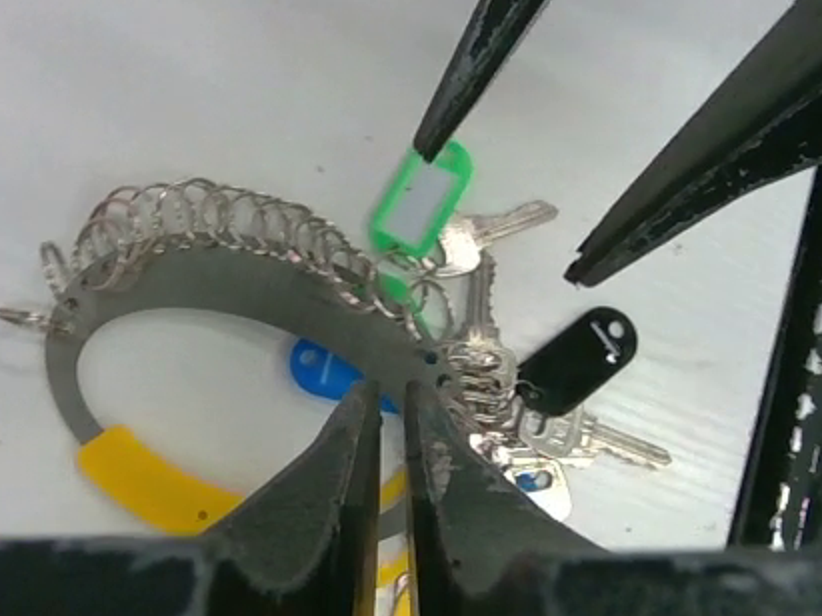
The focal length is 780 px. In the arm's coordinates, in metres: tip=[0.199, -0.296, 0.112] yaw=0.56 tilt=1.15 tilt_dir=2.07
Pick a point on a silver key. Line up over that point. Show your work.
Silver key: pixel (467, 235)
Where the gripper would land: (352, 439)
Offset right in the image ≈ 0.038 m
Offset up in the image ≈ 0.068 m
Image right, in the arm's axes = (cos(yaw), sin(yaw)) = (cos(0.56), sin(0.56)) = (0.847, 0.531)
Image up, in the arm's axes = (-sin(yaw), cos(yaw)) = (-0.531, 0.847)
Move = offset right · image right + offset up · image up = 0.038 · (0.847, 0.531) + 0.068 · (-0.531, 0.847) = (-0.004, 0.078) m
Target = tip + move = (0.199, -0.296) + (-0.004, 0.078) = (0.195, -0.218) m
Distance to move = √((-0.004)² + 0.078²) = 0.078 m
Already lined up (within 0.02 m)? 0.078 ≥ 0.02, so no
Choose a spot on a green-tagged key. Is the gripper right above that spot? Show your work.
Green-tagged key: pixel (423, 195)
Where the gripper would land: (352, 439)
Offset right in the image ≈ 0.024 m
Offset up in the image ≈ 0.081 m
Image right, in the arm's axes = (cos(yaw), sin(yaw)) = (cos(0.56), sin(0.56)) = (0.847, 0.531)
Image up, in the arm's axes = (-sin(yaw), cos(yaw)) = (-0.531, 0.847)
Move = offset right · image right + offset up · image up = 0.024 · (0.847, 0.531) + 0.081 · (-0.531, 0.847) = (-0.023, 0.081) m
Target = tip + move = (0.199, -0.296) + (-0.023, 0.081) = (0.176, -0.215) m
Distance to move = √((-0.023)² + 0.081²) = 0.084 m
Lined up (within 0.02 m)? 0.084 ≥ 0.02, so no
